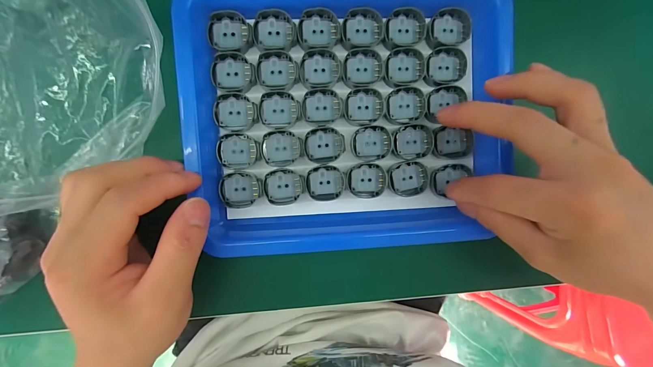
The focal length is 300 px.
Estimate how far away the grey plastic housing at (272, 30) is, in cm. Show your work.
Edge pixels: (253, 30), (295, 30)
Real size ≈ 2.8 cm
Size in the image = 295 − 253 = 42 px
Depth = focal length × real size / size in the image = 300 × 2.8 / 42 = 20.0 cm
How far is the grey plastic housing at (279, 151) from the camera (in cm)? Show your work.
Edge pixels: (261, 148), (302, 148)
Real size ≈ 2.8 cm
Size in the image = 302 − 261 = 41 px
Depth = focal length × real size / size in the image = 300 × 2.8 / 41 = 20.5 cm
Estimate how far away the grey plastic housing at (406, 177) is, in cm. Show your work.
Edge pixels: (388, 179), (428, 179)
Real size ≈ 2.8 cm
Size in the image = 428 − 388 = 40 px
Depth = focal length × real size / size in the image = 300 × 2.8 / 40 = 21.0 cm
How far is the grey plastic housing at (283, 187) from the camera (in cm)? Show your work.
Edge pixels: (263, 186), (303, 186)
Real size ≈ 2.8 cm
Size in the image = 303 − 263 = 40 px
Depth = focal length × real size / size in the image = 300 × 2.8 / 40 = 21.0 cm
